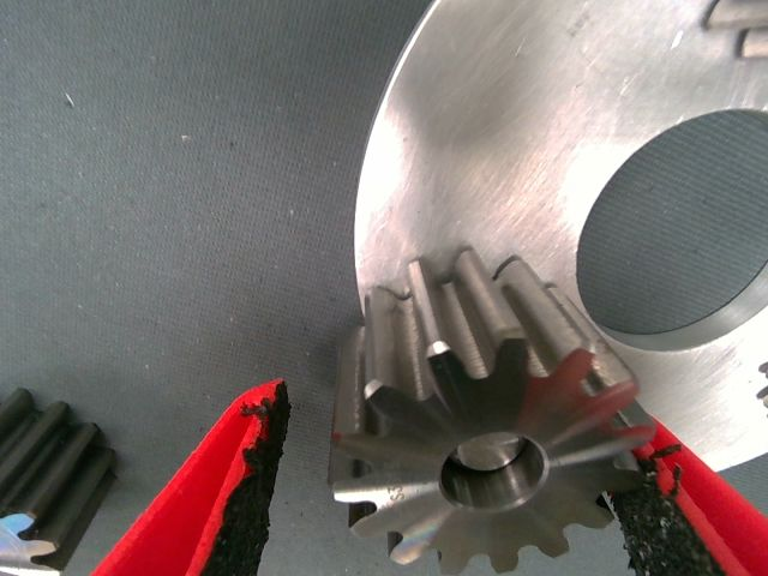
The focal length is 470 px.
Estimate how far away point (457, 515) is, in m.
0.08
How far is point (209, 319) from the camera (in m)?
0.10
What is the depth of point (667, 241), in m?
0.10
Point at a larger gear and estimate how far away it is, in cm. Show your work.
Pixel: (489, 419)
Edge pixels: (336, 400), (653, 430)
Size in the image = sqrt((653 - 336)^2 + (430 - 400)^2) = 318 px
Real size ≈ 5.0 cm
Depth = focal length * real size / size in the image = 470 * 5.0 / 318 = 7.4 cm
